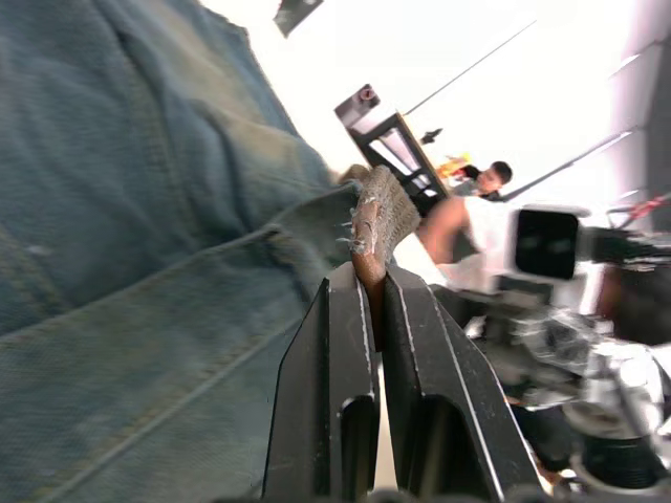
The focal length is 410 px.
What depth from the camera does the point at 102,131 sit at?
19.0 centimetres

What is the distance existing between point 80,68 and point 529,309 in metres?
0.25

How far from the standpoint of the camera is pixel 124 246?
166 millimetres

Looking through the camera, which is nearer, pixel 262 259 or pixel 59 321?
pixel 59 321

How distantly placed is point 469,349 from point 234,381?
0.13 m

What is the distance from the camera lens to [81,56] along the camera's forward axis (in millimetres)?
204

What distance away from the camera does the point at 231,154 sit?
268mm

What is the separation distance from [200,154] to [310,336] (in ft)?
0.64

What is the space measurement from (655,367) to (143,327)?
0.914ft

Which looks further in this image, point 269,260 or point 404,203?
point 269,260

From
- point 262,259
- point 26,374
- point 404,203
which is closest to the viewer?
point 26,374

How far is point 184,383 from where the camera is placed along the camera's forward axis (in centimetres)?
15.2

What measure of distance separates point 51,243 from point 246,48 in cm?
35.4

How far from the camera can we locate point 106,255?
15.8 centimetres

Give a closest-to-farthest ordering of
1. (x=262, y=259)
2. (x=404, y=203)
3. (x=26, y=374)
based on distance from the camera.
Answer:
(x=26, y=374), (x=404, y=203), (x=262, y=259)

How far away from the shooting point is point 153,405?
140mm

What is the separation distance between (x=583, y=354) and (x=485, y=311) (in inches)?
1.95

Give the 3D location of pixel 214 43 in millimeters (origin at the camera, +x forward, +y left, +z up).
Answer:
(367, 102, 179)

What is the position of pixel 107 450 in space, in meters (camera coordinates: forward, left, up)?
(0.123, 0.066, -0.060)

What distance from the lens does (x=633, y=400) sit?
0.24 metres

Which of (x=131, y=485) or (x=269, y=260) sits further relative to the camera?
(x=269, y=260)

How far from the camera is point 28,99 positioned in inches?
6.59

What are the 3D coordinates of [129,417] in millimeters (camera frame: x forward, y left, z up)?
(132, 64, -54)
